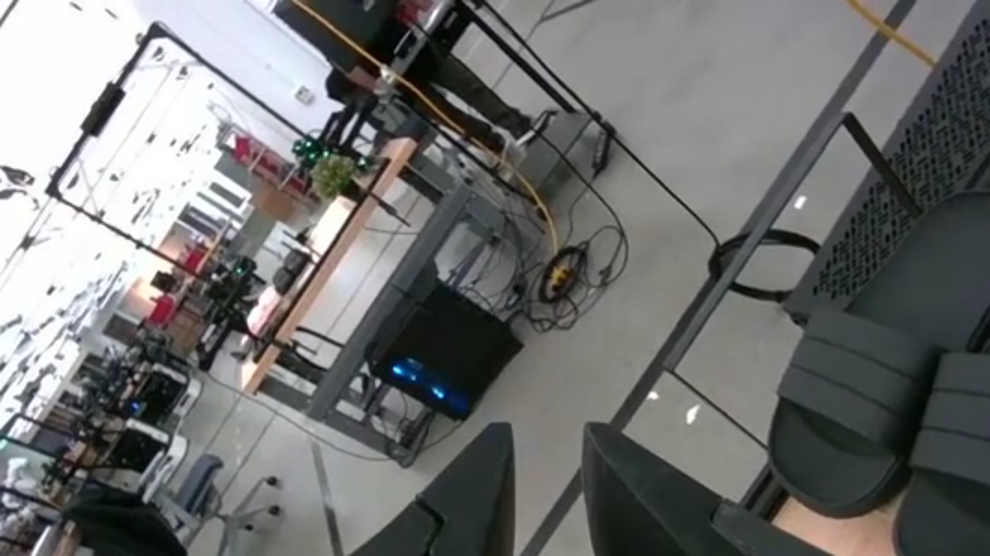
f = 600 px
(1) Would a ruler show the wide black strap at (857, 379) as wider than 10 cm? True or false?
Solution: false
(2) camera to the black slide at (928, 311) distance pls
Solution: 37.6 cm
